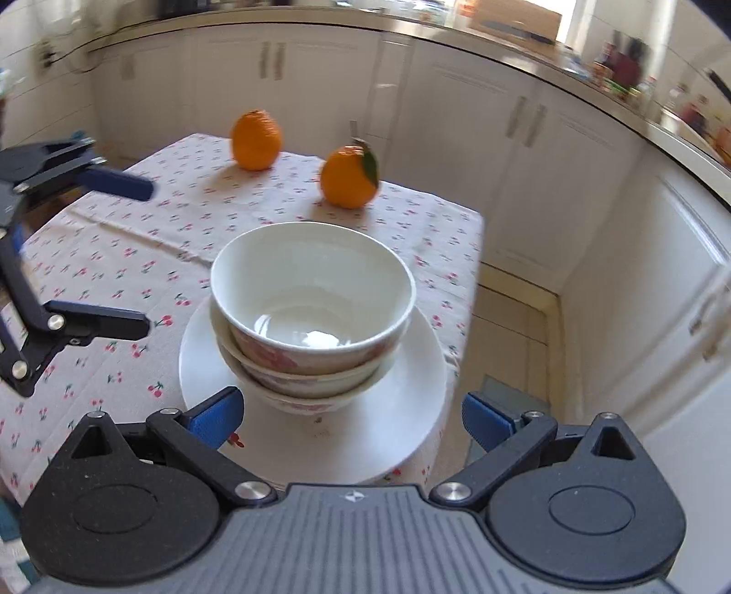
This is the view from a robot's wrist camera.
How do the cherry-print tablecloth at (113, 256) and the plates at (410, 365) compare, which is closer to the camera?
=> the plates
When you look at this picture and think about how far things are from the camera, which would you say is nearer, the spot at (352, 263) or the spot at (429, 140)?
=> the spot at (352, 263)
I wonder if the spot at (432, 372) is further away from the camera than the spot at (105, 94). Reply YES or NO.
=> NO
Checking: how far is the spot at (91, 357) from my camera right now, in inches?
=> 9.0 inches
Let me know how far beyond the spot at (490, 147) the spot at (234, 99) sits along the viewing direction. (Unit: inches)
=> 6.3 inches
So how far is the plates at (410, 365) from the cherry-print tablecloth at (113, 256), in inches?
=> 13.3 inches
